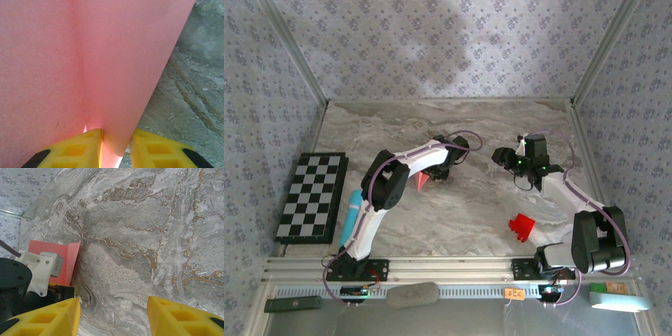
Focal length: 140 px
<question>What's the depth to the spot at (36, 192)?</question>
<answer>23.7 inches</answer>
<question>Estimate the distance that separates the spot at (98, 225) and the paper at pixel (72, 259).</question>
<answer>4.2 inches</answer>
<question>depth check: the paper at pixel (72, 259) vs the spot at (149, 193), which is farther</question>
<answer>the paper at pixel (72, 259)</answer>
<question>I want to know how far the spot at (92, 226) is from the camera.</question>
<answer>12.1 inches</answer>
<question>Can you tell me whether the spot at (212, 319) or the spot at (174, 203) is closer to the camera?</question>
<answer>the spot at (212, 319)</answer>
